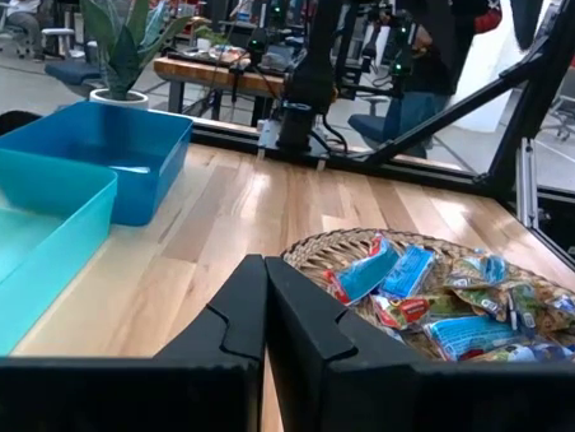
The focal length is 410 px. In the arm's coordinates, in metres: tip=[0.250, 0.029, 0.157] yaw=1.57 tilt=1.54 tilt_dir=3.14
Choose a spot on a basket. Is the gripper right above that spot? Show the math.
Basket: at (326, 251)
Where the gripper would land: below the picture
Error right in the picture ~ 0.114 m
Error up in the picture ~ 0.313 m
Picture right, in the arm's axes = (cos(yaw), sin(yaw)) = (cos(1.57), sin(1.57)) = (0.001, 1.000)
Picture up, in the arm's axes = (-sin(yaw), cos(yaw)) = (-1.000, 0.001)
Move = error right * picture right + error up * picture up = 0.114 * (0.001, 1.000) + 0.313 * (-1.000, 0.001) = (-0.313, 0.114) m
Target = tip + move = (0.250, 0.029) + (-0.313, 0.114) = (-0.063, 0.143) m
Distance to move = sqrt((-0.313)**2 + 0.114**2) = 0.333 m
Lined up (within 0.02 m)? 0.333 >= 0.02, so no
